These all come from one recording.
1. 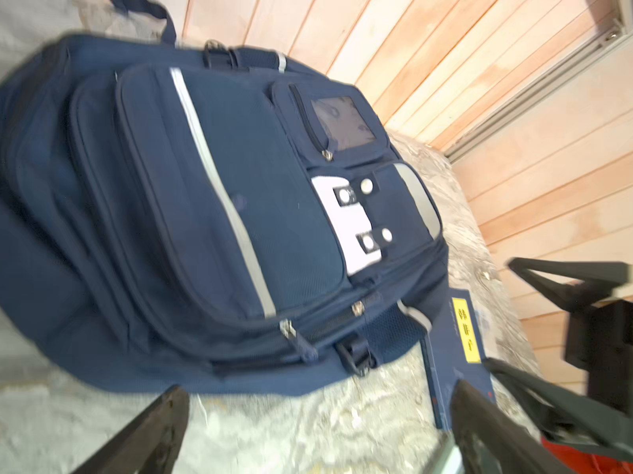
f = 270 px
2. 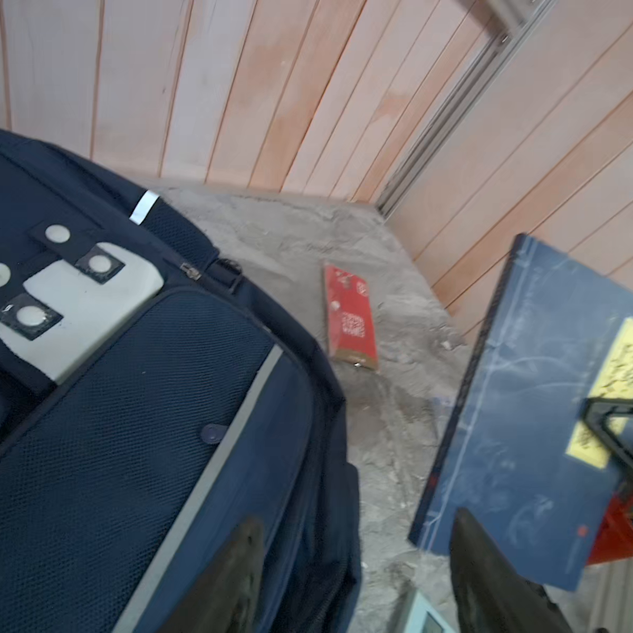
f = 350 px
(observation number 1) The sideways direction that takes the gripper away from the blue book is left.
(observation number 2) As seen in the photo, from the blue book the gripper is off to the left.
